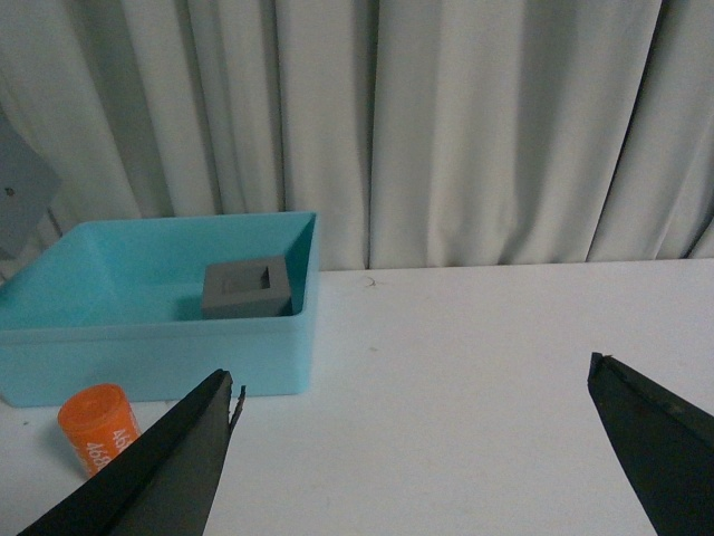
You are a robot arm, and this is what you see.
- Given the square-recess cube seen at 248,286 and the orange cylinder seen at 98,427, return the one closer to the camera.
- the orange cylinder
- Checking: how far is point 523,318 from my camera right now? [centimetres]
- 55 cm
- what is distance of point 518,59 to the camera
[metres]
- 0.50 m
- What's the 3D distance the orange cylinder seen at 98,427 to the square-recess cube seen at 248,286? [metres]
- 0.21 m
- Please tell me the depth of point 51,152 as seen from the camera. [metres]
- 0.54 m
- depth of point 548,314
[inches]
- 22 in
